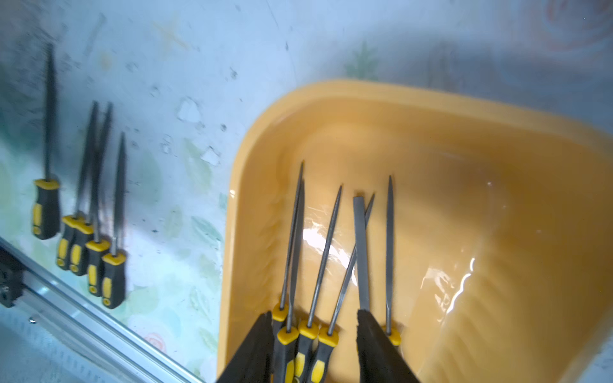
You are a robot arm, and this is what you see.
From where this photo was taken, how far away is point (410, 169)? 5.7 in
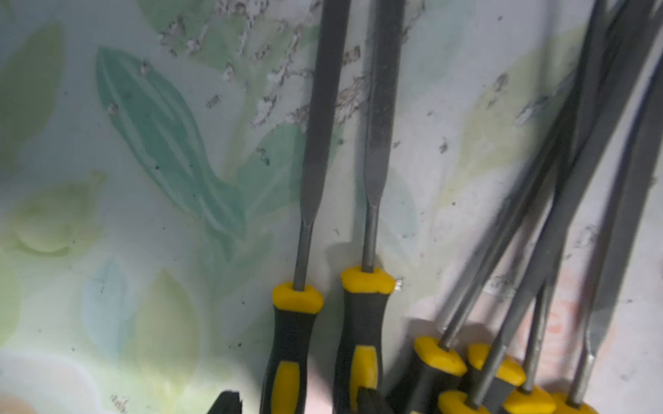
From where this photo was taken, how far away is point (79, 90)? 3.1 in
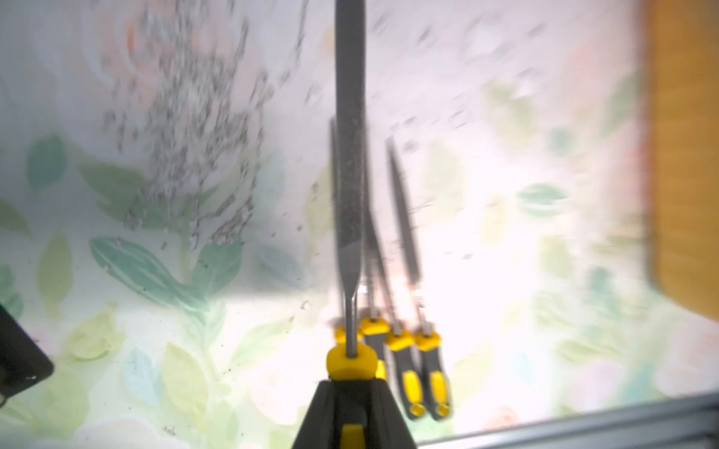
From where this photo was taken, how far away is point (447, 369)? 7.0 in
